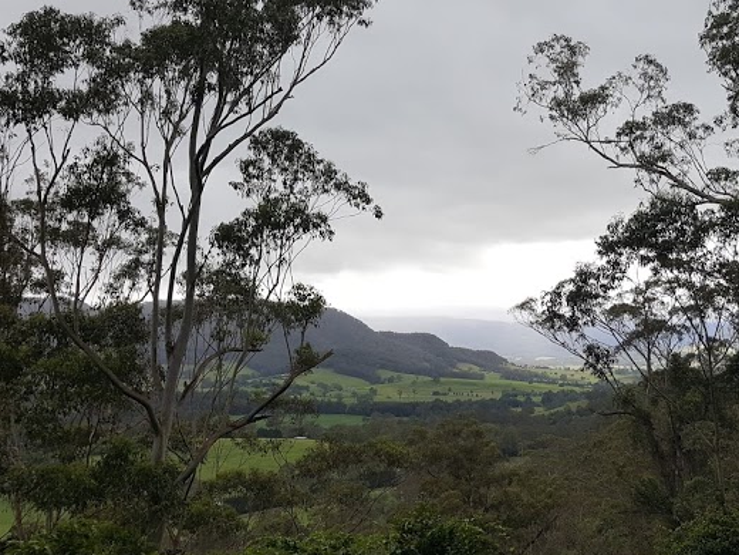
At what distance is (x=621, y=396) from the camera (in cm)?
2117

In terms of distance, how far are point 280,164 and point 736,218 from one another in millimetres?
11672

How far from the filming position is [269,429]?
2438 cm

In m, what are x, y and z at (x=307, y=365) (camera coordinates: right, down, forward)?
(-1.14, 1.77, 13.94)

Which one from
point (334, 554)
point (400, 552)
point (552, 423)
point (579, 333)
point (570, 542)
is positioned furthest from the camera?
point (552, 423)

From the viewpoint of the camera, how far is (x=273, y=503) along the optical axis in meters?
22.6

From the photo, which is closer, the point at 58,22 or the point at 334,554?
the point at 334,554

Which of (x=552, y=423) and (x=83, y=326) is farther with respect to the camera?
(x=552, y=423)

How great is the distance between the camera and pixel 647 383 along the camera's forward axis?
73.5ft

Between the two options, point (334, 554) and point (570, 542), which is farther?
point (570, 542)

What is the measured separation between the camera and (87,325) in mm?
14565

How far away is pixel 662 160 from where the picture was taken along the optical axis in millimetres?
15636

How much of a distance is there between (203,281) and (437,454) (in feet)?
44.2

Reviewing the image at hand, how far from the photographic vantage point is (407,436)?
102 feet

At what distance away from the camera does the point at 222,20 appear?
12.9 m

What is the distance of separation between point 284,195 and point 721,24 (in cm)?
1091

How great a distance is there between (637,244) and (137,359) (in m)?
13.2

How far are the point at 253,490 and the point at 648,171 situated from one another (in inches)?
597

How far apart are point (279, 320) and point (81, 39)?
648 centimetres

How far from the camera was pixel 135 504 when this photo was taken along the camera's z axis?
11743mm

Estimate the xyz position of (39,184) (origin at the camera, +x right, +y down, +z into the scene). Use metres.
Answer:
(-5.83, -1.74, 13.28)

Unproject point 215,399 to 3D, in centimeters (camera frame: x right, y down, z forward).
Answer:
(-335, 275, 1608)

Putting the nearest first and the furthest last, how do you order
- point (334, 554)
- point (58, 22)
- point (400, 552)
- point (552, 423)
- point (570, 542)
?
point (400, 552), point (334, 554), point (58, 22), point (570, 542), point (552, 423)
